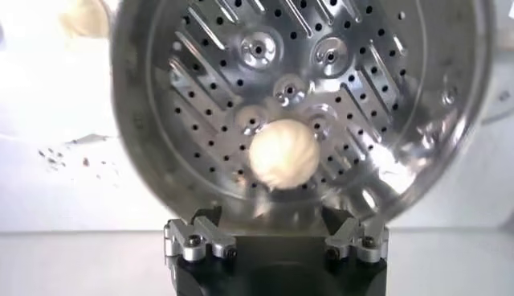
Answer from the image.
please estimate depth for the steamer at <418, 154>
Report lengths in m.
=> 0.263m
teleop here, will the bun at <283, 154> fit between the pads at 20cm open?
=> Yes
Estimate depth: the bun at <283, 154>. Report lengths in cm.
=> 26.1cm
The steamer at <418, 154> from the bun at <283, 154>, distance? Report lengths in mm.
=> 136mm
